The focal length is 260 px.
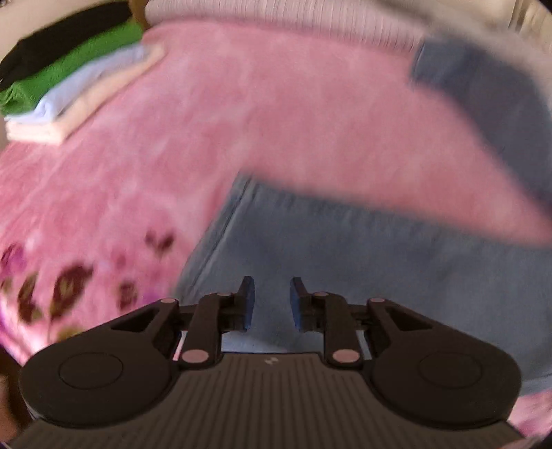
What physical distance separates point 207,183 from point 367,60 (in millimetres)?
494

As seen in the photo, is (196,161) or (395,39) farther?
(395,39)

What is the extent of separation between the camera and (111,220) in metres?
0.215

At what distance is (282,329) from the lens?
0.171 meters

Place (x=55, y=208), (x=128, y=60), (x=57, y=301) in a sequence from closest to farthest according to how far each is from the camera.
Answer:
(x=57, y=301), (x=55, y=208), (x=128, y=60)

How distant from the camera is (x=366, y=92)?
15.38 inches

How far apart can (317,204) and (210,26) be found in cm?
72.2

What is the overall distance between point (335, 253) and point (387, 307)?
0.412ft

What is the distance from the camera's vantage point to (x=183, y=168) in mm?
263

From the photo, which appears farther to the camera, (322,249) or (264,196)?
(264,196)

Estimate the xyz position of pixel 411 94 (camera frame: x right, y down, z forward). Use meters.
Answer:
(0.273, -0.245, 0.404)

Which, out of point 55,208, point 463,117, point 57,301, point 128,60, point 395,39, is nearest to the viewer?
point 57,301

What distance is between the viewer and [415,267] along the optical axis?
0.669 feet

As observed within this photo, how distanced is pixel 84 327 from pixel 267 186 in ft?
0.705

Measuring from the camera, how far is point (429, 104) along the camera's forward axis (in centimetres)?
39.0

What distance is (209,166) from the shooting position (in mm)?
266

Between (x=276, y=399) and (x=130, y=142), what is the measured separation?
334mm

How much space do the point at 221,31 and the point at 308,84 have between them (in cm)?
40.8

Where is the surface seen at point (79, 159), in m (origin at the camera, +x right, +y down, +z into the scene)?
(-0.258, -0.082, 0.267)

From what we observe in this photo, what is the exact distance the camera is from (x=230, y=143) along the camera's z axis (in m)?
0.292

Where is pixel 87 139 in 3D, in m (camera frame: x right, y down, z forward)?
(-0.270, -0.118, 0.293)

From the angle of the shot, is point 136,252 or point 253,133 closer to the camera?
point 136,252

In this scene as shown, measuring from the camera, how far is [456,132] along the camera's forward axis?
0.347 metres
